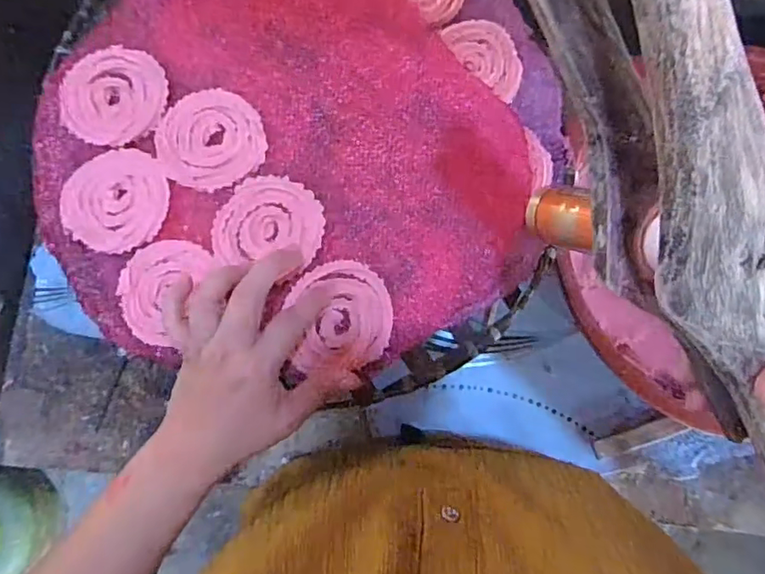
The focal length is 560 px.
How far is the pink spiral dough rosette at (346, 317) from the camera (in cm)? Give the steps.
Edge pixels: (346, 259), (346, 367)
Real size ≈ 7.8 cm
Size in pixels = 367 − 259 = 108 px
Distance = focal length × real size ÷ size in pixels = 560 × 7.8 ÷ 108 = 40.4 cm
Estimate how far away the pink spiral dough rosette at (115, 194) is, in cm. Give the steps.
Edge pixels: (59, 199), (169, 199)
Real size ≈ 8.2 cm
Size in pixels = 169 − 59 = 110 px
Distance = focal length × real size ÷ size in pixels = 560 × 8.2 ÷ 110 = 41.7 cm
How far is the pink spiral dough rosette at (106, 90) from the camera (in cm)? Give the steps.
Edge pixels: (58, 95), (168, 95)
Real size ≈ 8.5 cm
Size in pixels = 168 − 58 = 110 px
Distance = focal length × real size ÷ size in pixels = 560 × 8.5 ÷ 110 = 43.3 cm
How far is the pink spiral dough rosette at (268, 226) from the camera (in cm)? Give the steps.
Edge pixels: (213, 221), (326, 220)
Real size ≈ 8.3 cm
Size in pixels = √((326 − 213)² + (221 − 220)²) = 113 px
Distance = focal length × real size ÷ size in pixels = 560 × 8.3 ÷ 113 = 41.1 cm
